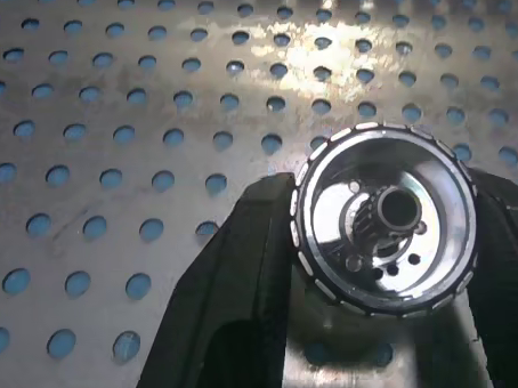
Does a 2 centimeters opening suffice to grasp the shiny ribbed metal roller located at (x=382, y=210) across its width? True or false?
false
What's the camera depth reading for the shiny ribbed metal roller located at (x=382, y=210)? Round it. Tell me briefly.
Maybe 9 centimeters.
